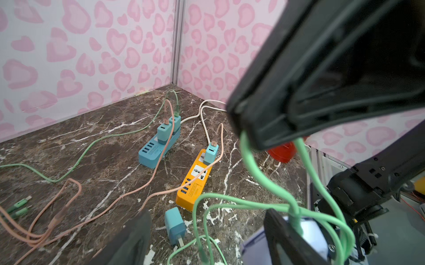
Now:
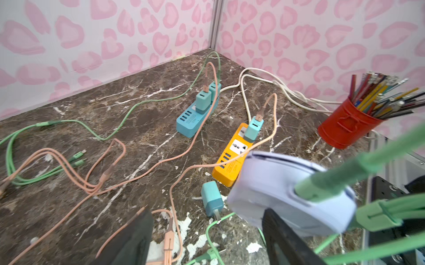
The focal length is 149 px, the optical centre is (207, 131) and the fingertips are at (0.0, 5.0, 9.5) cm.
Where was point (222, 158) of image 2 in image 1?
[184, 184]
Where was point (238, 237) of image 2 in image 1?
[202, 259]
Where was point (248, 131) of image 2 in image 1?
[206, 156]
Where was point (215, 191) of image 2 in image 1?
[178, 217]
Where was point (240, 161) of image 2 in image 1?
[201, 184]
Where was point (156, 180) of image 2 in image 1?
[116, 217]
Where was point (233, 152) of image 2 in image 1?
[194, 176]
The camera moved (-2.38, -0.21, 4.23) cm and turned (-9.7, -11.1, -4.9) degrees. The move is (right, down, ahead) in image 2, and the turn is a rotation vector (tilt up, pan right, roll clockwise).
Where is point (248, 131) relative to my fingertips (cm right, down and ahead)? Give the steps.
Match in image 1: (206, 156)
Lens distortion: small
Without the rotation = (206, 156) rotated by (9.7, 11.1, 4.9) degrees = (234, 132)
Disparity in x = 234 − 248 = -14 px
Pixels from centre = 234 − 207 = 27 px
Depth = (focal length × move right − pixels from centre × move ahead) ÷ disparity = (149 × (-2.38) − 27 × 4.23) ÷ (-14) = (-354.62 − 114.21) ÷ (-14) = -468.83 ÷ (-14) = 33.5 cm
Right of the camera ≈ 9.0 cm
Down from the camera ≈ 0.0 cm
Offset = (right, down, depth) − fingertips = (9.0, 0.0, 33.5) − (0.0, 5.0, 9.5) = (9.0, -5.0, 24.0) cm
If I closed now, would that point be between the fingertips? no
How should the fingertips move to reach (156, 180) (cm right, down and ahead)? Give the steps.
Match in image 1: (116, 217)
Lens distortion: small
Without the rotation = (116, 217) rotated by (9.7, 11.1, 4.9) degrees = (152, 175)
Disparity in y = 175 − 180 = -5 px, too small to triangulate
Estimated depth ≈ 30.0 cm
Right of the camera ≈ -10.4 cm
Down from the camera ≈ 9.2 cm
Offset = (right, down, depth) − fingertips = (-10.4, 9.2, 30.0) − (0.0, 5.0, 9.5) = (-10.4, 4.2, 20.5) cm
If I closed now, would that point be between the fingertips? no
